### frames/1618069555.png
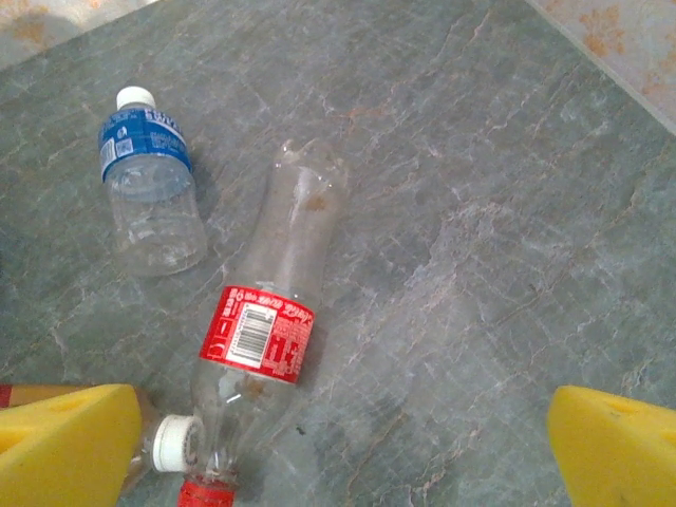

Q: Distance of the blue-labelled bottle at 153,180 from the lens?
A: ~11.5 inches
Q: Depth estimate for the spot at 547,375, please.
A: ~10.4 inches
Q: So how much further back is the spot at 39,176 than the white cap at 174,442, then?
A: ~5.8 inches
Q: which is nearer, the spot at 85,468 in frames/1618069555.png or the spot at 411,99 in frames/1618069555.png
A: the spot at 85,468 in frames/1618069555.png
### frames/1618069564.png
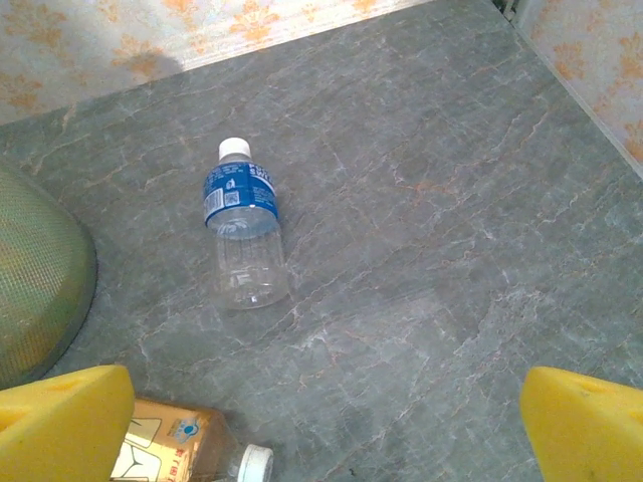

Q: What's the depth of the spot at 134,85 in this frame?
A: ~19.1 inches
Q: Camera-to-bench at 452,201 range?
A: ~15.2 inches
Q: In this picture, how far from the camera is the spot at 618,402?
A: ~2.8 inches
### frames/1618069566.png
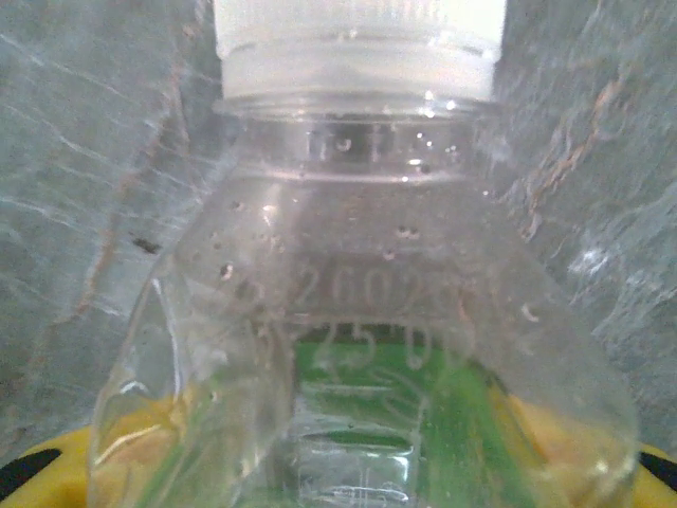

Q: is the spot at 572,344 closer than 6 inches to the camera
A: yes
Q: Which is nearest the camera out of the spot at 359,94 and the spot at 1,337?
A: the spot at 359,94
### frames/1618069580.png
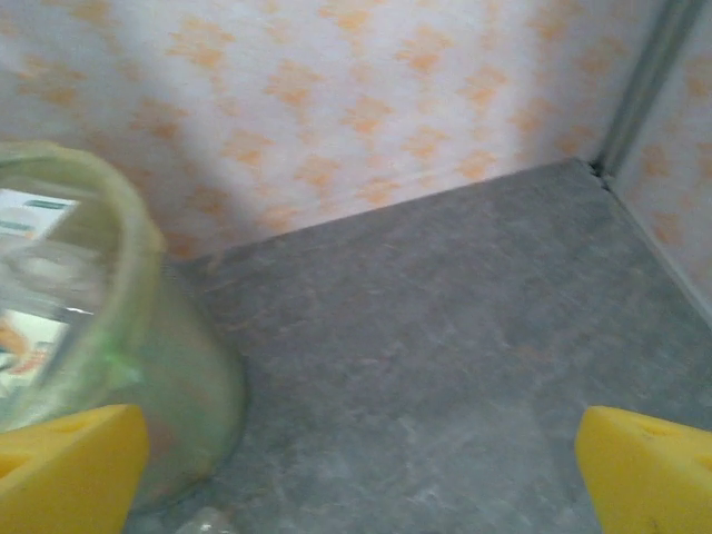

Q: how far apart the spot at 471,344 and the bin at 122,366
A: ~14.3 inches
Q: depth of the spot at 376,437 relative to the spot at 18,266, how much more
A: ~8.8 inches
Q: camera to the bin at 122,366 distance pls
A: ~10.4 inches
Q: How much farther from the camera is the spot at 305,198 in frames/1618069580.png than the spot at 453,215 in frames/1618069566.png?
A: 19.4 inches
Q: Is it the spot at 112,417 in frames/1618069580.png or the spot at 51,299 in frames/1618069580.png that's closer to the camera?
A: the spot at 112,417 in frames/1618069580.png
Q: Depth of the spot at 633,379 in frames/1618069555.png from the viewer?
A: ~10.2 inches
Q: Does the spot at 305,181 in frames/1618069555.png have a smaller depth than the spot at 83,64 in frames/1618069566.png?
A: no
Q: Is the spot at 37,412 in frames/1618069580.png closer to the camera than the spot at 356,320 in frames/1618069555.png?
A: yes
